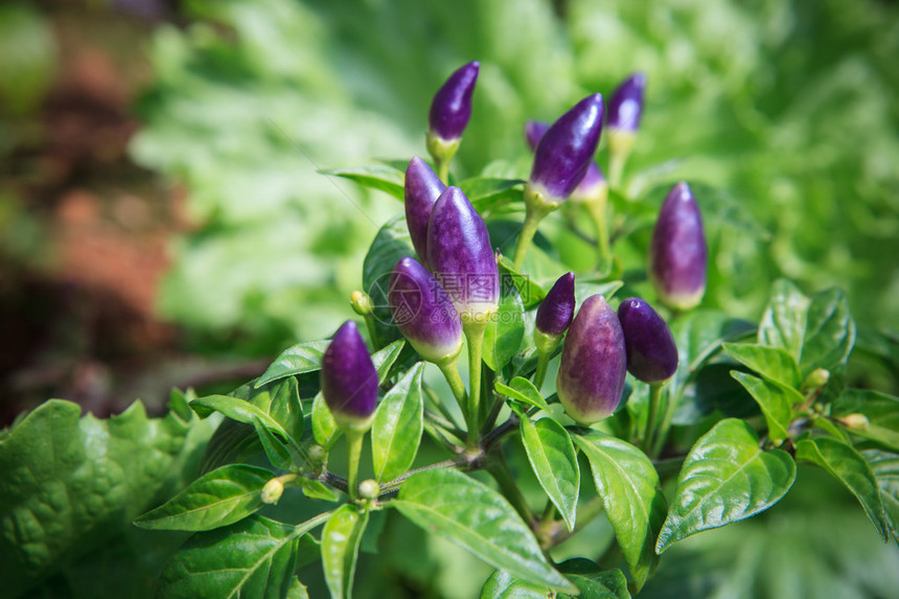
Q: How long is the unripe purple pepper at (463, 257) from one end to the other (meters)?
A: Approx. 0.026 meters
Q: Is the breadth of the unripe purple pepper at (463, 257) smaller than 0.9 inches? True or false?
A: True
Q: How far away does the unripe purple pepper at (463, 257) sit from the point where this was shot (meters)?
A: Approx. 0.170 meters
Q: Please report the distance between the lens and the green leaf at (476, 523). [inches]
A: Approx. 6.1 inches
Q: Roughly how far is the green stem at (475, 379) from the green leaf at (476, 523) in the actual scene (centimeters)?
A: Approx. 3.1 centimeters
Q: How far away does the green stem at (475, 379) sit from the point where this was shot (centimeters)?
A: Approx. 17.7 centimeters
